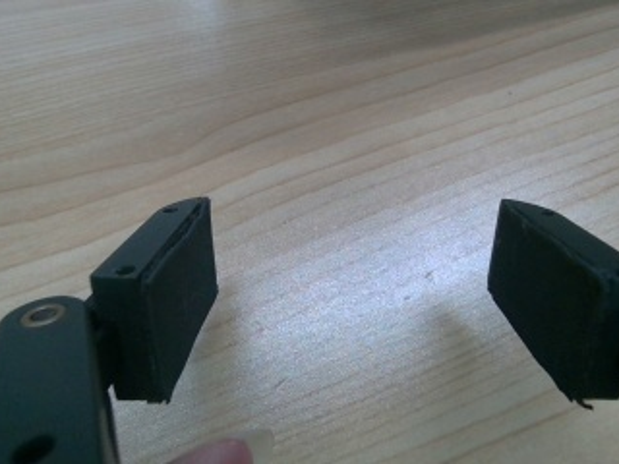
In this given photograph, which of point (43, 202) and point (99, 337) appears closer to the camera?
point (99, 337)

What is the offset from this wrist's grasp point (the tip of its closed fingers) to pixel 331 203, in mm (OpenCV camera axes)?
(-2, -4, 24)

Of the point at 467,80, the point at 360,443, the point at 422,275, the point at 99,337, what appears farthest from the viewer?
the point at 467,80

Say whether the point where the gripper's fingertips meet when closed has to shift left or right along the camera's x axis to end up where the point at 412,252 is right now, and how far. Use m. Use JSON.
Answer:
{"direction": "right", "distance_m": 0.021}

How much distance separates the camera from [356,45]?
0.166 metres

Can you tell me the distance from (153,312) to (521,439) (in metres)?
0.090

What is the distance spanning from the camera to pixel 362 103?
0.151 metres

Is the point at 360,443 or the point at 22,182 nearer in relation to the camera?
the point at 360,443

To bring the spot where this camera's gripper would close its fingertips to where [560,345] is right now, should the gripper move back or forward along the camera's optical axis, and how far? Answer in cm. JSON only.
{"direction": "back", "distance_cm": 3.0}

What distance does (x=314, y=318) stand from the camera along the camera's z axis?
0.113m

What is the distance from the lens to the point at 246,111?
0.149 metres

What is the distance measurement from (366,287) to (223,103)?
8.4cm

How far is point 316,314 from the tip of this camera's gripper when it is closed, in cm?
2.9

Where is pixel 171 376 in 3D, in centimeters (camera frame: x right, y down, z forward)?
(-2.5, 2.6, 7.7)

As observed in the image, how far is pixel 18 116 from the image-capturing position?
0.148 meters

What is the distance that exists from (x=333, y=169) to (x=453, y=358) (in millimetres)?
68

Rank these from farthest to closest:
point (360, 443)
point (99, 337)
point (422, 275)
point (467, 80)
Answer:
point (467, 80) > point (422, 275) > point (360, 443) > point (99, 337)

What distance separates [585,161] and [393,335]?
0.093 meters

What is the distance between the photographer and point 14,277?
0.392 feet

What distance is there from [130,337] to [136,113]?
0.102 metres

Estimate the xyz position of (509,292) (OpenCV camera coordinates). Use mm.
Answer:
(46, 14, 94)

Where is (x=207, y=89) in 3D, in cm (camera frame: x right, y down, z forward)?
(-3.7, -5.2, 15.4)

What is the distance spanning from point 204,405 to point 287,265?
4.2cm

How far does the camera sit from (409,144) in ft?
0.468

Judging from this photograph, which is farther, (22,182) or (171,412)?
(22,182)

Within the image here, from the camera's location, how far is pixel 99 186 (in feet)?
0.439

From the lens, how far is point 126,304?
0.228ft
